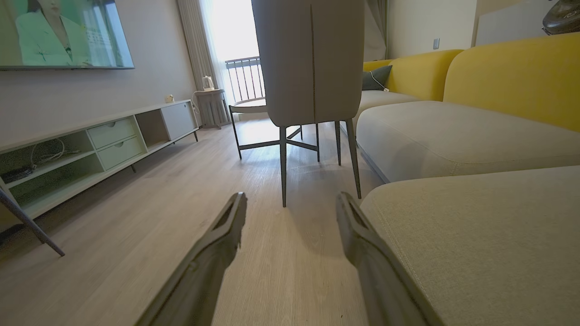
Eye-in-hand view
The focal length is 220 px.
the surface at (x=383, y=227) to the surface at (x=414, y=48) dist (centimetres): 294
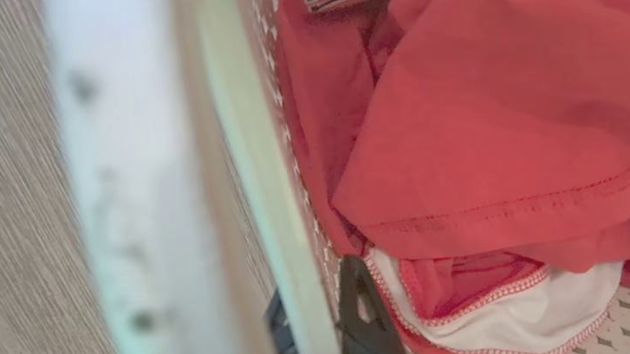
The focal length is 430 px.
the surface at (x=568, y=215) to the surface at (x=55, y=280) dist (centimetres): 25
